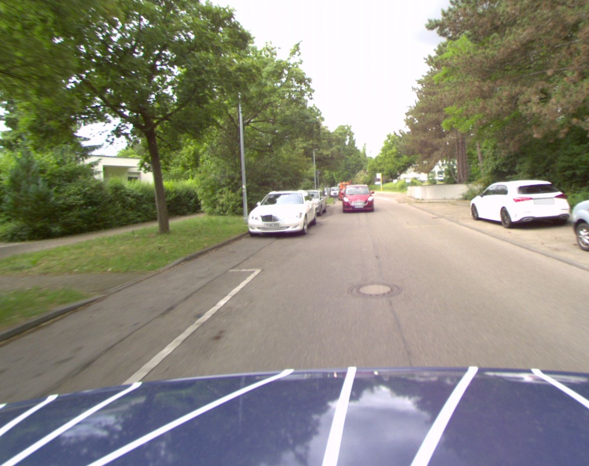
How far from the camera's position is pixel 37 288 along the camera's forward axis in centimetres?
759

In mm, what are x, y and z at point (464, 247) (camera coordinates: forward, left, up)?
(8866, -4476, -403)

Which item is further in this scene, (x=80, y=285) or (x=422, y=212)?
(x=422, y=212)

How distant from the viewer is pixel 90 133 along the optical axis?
10210 millimetres

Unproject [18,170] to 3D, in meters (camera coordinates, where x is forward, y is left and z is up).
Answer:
(13.75, 9.15, 2.24)

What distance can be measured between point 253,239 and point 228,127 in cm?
839

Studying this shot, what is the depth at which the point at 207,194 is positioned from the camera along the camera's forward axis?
1927 centimetres

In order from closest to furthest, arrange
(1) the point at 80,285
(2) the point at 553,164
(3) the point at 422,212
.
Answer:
(1) the point at 80,285 < (2) the point at 553,164 < (3) the point at 422,212

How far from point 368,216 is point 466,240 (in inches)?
367

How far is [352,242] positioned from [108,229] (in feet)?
38.0

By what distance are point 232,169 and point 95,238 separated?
22.2 feet

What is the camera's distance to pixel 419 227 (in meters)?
13.5

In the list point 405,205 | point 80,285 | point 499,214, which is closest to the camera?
point 80,285

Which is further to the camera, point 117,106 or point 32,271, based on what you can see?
point 117,106

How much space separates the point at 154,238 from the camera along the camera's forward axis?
11.7m

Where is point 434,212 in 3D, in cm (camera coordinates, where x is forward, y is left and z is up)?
(1863, -775, 108)

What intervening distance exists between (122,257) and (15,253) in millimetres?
4842

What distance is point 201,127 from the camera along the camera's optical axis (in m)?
12.7

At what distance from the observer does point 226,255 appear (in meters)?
9.73

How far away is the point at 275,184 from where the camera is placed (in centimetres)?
2218

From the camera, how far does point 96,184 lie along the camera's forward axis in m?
16.4

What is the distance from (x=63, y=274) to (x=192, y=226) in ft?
21.3

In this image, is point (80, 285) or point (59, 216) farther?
point (59, 216)
